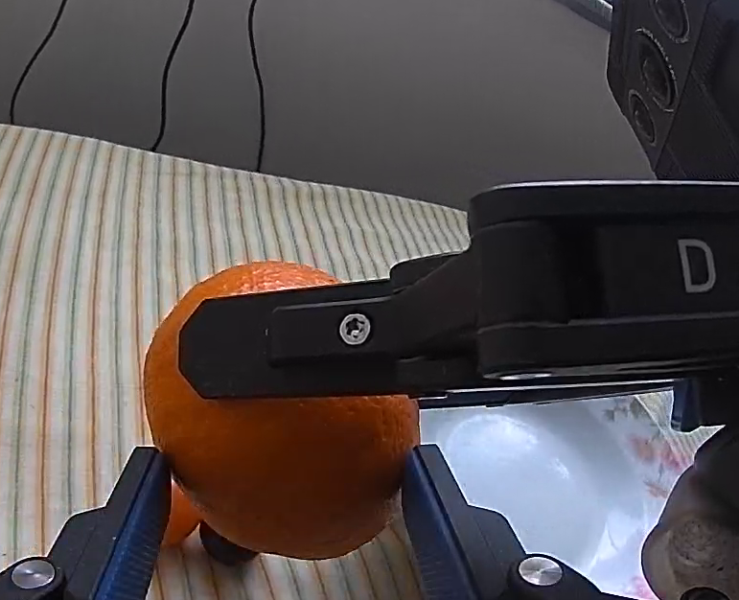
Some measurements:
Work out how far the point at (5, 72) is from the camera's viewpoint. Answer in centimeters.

39.3 cm

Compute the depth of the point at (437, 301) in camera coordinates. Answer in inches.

3.1 in

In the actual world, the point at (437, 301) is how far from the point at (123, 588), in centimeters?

6.3 cm

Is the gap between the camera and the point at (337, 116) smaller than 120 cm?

Yes

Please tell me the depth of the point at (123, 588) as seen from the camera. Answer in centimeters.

7.6 cm

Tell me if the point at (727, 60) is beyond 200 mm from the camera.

No

